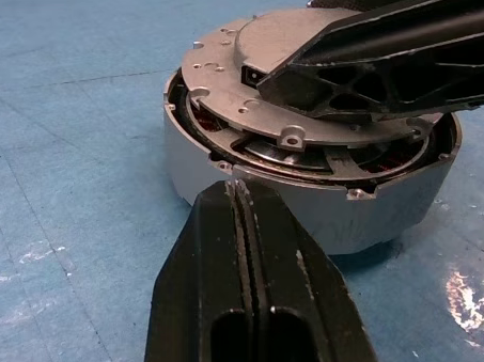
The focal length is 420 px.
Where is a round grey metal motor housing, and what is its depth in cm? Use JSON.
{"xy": [359, 183], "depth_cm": 10.6}
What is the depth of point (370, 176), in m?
0.105
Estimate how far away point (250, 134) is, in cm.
11.3
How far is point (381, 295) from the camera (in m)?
0.117
